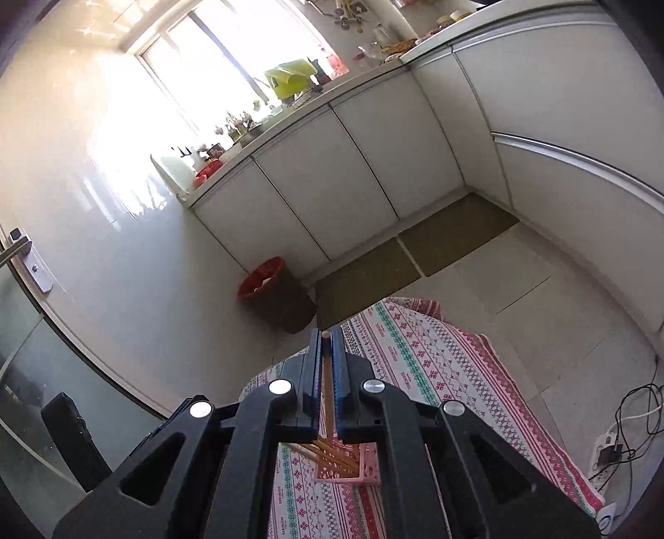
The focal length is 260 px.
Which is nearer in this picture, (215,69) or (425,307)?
(425,307)

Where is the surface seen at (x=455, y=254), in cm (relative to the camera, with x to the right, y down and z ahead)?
(52.8, -8.1, 96.2)

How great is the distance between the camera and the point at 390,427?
60 mm

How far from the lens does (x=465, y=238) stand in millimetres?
983

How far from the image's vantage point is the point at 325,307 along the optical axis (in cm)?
122.6

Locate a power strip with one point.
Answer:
(600, 475)

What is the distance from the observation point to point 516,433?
0.241 metres

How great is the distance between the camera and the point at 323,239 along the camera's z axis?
127.1 centimetres

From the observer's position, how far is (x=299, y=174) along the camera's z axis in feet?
3.550

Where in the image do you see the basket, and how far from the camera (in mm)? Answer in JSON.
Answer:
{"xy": [367, 464], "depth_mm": 270}

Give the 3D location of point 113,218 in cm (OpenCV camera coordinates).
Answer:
(-73.6, -19.3, 63.7)

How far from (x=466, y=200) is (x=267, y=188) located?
0.995 meters

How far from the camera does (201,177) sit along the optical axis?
111.5 centimetres

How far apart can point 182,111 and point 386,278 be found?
175.7cm

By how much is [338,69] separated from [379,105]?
25.72 inches

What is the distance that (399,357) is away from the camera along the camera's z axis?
1.590ft

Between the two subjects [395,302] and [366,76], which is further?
[366,76]

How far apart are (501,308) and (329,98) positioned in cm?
102.9

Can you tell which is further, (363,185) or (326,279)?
(326,279)
